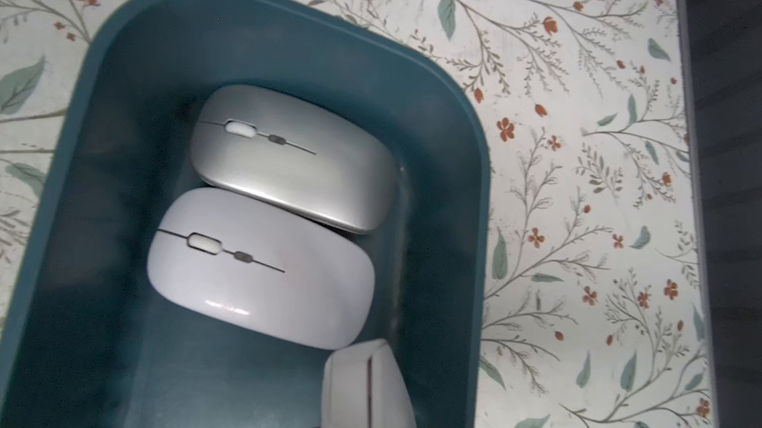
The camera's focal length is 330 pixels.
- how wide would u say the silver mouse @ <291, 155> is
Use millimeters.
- Close to 55 mm.
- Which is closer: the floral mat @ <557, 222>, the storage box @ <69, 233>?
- The storage box.
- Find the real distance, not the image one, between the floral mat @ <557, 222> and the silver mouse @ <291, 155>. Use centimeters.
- Estimated: 20.4 cm.
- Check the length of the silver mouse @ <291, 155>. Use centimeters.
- 10.9 cm or so.
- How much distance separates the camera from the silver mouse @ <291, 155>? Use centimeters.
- Looks like 17.1 cm.
